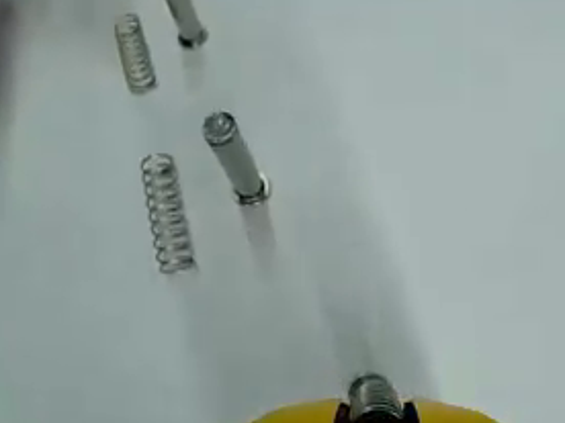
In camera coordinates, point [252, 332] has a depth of 0.171 metres.
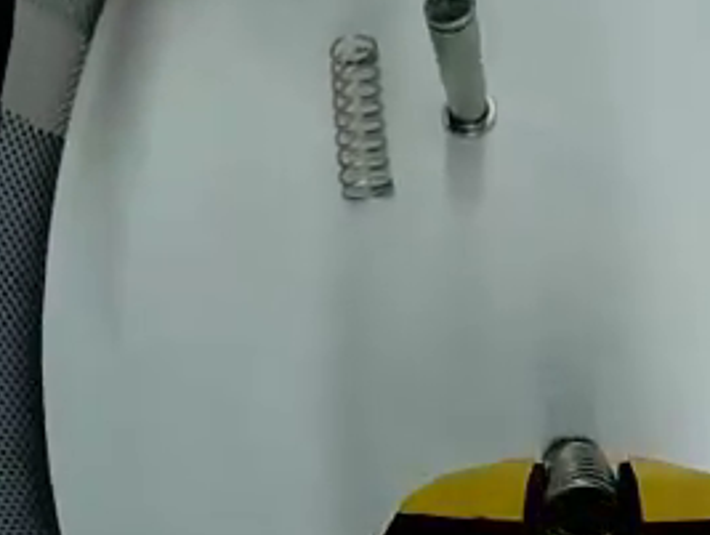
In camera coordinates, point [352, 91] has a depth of 0.173 metres.
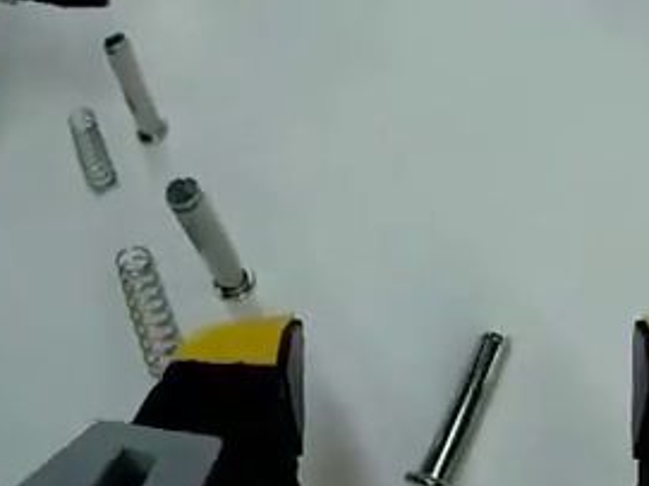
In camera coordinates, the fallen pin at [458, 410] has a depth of 0.158 metres.
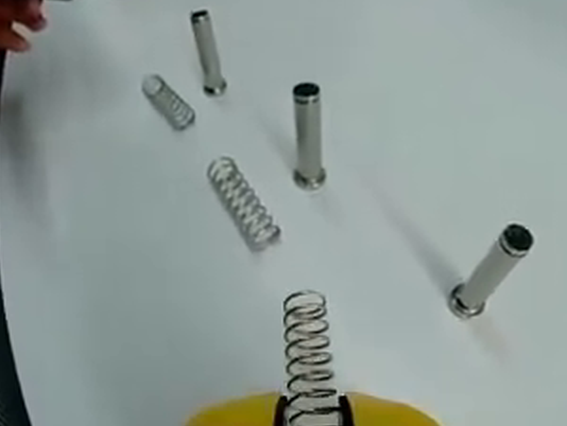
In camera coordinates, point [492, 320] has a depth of 0.158 metres.
